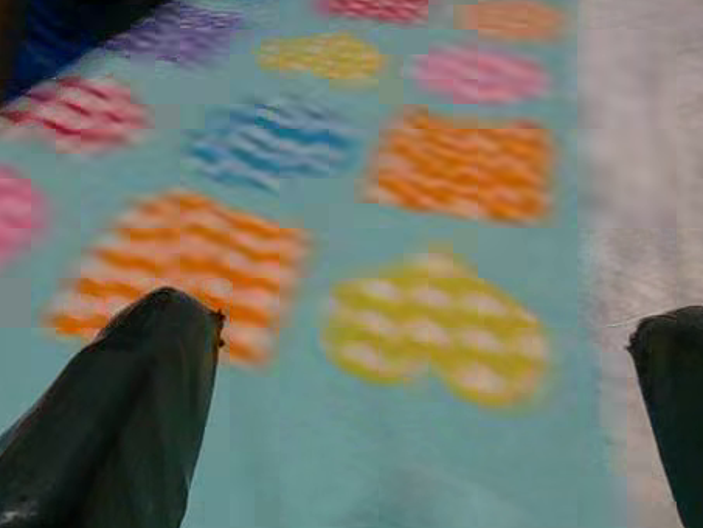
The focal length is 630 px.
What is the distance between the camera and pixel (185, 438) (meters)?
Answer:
0.088 meters from the camera.
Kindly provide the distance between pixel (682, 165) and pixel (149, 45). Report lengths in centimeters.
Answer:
Just about 49.8 centimeters.
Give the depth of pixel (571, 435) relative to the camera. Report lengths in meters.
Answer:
0.291 meters from the camera.
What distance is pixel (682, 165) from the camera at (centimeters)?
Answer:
About 48.8 centimeters.
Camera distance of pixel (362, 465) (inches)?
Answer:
It's about 10.9 inches away.
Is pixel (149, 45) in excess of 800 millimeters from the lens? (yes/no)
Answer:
no
